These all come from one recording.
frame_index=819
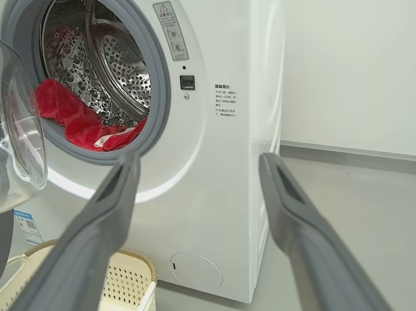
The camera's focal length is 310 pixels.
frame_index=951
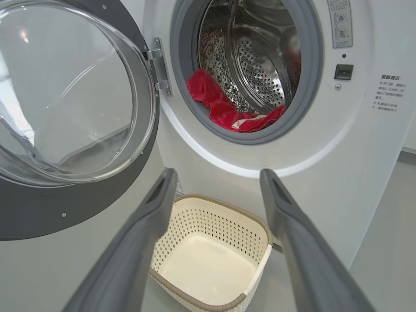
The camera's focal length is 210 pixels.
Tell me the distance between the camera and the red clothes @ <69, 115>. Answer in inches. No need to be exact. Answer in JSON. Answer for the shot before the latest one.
{"value_in": 24}
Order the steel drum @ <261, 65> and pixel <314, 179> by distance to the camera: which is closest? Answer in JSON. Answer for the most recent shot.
{"value": "pixel <314, 179>"}
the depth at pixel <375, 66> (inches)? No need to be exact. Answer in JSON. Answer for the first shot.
{"value_in": 34}
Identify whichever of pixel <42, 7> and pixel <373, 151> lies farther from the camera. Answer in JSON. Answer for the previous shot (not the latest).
{"value": "pixel <373, 151>"}
